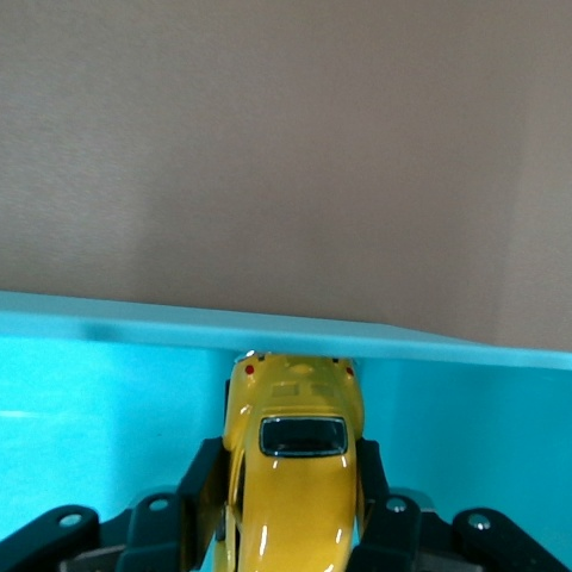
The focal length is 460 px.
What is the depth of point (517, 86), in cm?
20.4
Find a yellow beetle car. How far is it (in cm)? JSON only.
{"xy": [294, 420], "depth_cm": 13.1}
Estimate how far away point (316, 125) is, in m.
0.181
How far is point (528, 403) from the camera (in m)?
0.149
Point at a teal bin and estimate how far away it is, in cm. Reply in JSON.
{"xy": [80, 402], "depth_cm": 16.5}
